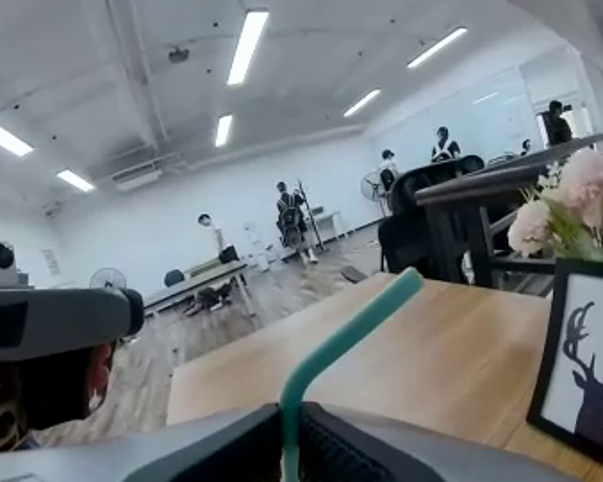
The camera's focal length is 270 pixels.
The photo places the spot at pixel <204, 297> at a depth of 15 feet.
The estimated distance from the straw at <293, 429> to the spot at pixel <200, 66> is 15 feet.
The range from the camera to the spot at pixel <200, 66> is 11 feet.
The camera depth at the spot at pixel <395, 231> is 3 feet.
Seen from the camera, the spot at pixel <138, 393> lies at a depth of 7 feet.
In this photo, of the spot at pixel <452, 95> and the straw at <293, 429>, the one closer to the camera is the straw at <293, 429>.
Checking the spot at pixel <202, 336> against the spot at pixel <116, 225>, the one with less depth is the spot at pixel <202, 336>.
